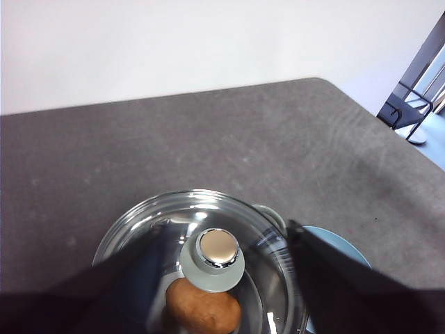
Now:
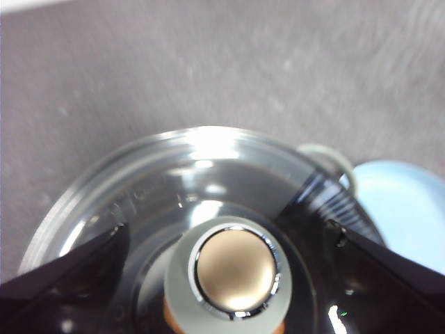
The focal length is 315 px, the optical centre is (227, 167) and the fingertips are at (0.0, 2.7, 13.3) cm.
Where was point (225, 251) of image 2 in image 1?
[213, 238]
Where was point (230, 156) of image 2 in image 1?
[213, 207]
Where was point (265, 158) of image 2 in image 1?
[234, 210]
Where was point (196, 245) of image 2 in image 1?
[199, 236]
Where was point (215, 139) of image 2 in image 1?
[204, 196]
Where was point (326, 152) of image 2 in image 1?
[270, 210]
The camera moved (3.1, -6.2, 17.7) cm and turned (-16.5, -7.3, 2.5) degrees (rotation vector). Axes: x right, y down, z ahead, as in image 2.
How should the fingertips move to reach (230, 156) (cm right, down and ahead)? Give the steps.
In image 1: (213, 207)
Lens distortion: small
Corrected for the turn = (213, 207) rotated by (16.5, 7.3, -2.5) degrees = (253, 115)
Shift in y = 115 - 156 = -41 px
Pixels from centre = 115 - 167 = -52 px
Depth = (focal length · move down - pixels from centre · move ahead) / shift = (315 · (-6.2) - (-52) · 17.7) / (-41) = (-1953 - (-920.4)) / (-41) = -1032.6 / (-41) = 25.2 cm
Right of the camera = (x - centre x) · depth / focal length = (230 - 227) · 25.2 / 315 = 0.2 cm
Down from the camera = (y - centre y) · depth / focal length = (156 - 167) · 25.2 / 315 = -0.9 cm
From the fingertips = (right, down, depth) - fingertips = (0.2, -0.9, 25.2) - (0.0, 2.7, 13.3) = (0.2, -3.6, 11.9) cm
Would closing now pinch that exact spot? no
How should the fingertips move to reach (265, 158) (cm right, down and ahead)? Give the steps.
In image 1: (234, 210)
Lens distortion: small
Corrected for the turn = (234, 210) rotated by (16.5, 7.3, -2.5) degrees = (275, 117)
Shift in y = 117 - 158 = -41 px
Pixels from centre = 117 - 167 = -50 px
Depth = (focal length · move down - pixels from centre · move ahead) / shift = (315 · (-6.2) - (-50) · 17.7) / (-41) = (-1953 - (-885)) / (-41) = -1068 / (-41) = 26.0 cm
Right of the camera = (x - centre x) · depth / focal length = (265 - 227) · 26.0 / 315 = 3.1 cm
Down from the camera = (y - centre y) · depth / focal length = (158 - 167) · 26.0 / 315 = -0.7 cm
From the fingertips = (right, down, depth) - fingertips = (3.1, -0.7, 26.0) - (0.0, 2.7, 13.3) = (3.1, -3.4, 12.7) cm
Would closing now pinch that exact spot? no
